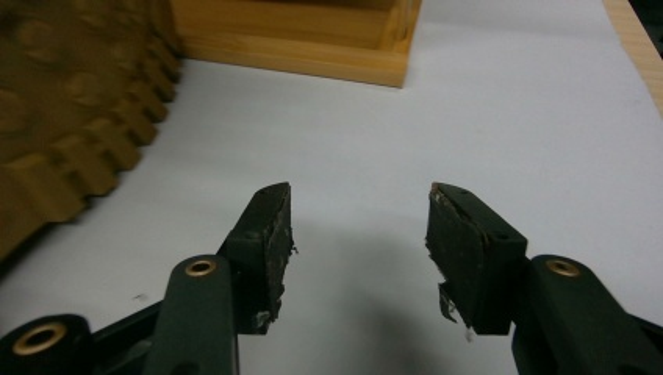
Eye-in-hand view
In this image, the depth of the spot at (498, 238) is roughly 2.7 inches.
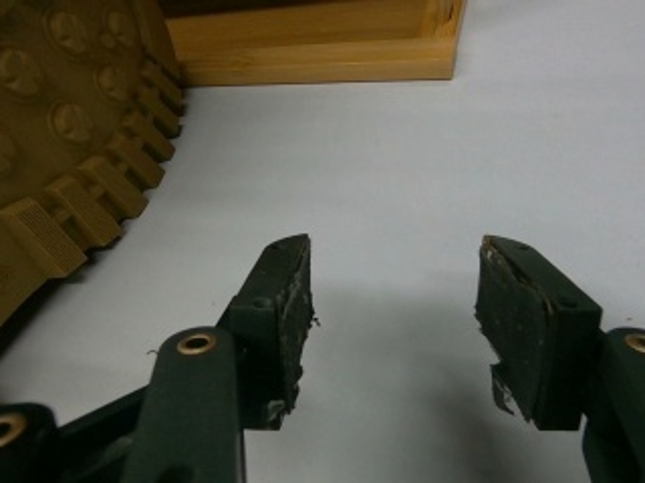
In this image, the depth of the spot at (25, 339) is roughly 6.5 inches.
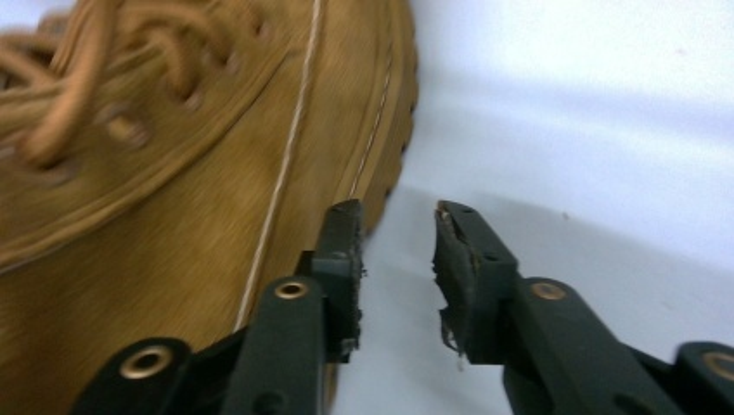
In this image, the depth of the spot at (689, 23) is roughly 5.5 inches.
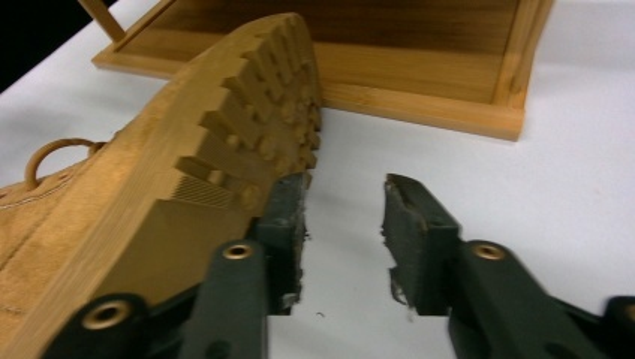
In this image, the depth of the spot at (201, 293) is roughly 2.3 inches.
